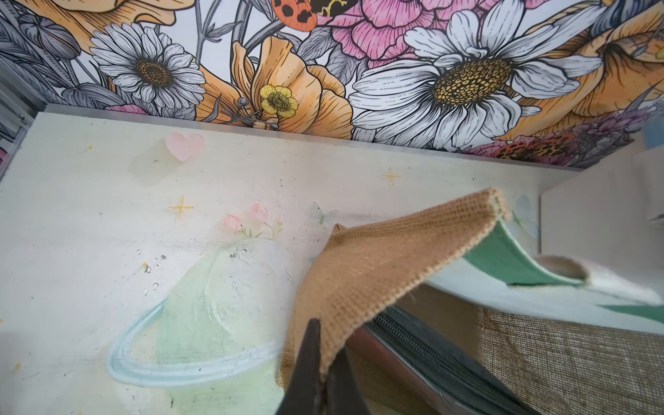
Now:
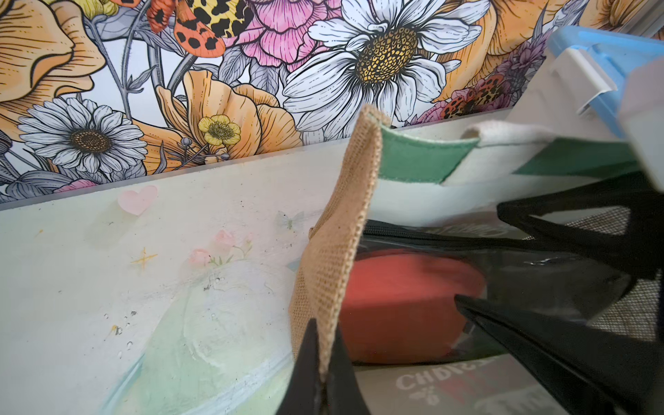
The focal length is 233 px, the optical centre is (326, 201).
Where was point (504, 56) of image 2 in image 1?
[586, 119]
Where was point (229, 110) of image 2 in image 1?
[294, 85]
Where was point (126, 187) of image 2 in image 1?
[175, 128]
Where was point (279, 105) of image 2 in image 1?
[345, 95]
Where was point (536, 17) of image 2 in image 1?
[641, 91]
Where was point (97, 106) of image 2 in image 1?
[171, 42]
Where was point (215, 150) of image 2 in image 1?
[267, 118]
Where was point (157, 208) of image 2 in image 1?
[201, 160]
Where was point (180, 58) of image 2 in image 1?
[267, 21]
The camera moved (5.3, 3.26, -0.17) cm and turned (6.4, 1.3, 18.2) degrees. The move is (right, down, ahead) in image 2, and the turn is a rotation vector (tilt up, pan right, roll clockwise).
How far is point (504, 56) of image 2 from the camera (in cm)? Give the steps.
Match in image 1: (586, 119)
Lens distortion: small, but non-square pixels can throw off triangulation
Depth by eye ~ 44.2 cm
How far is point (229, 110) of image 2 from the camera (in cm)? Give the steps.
Match in image 1: (294, 85)
Lens distortion: small, but non-square pixels can throw off triangulation
Depth by eye ~ 35.6 cm
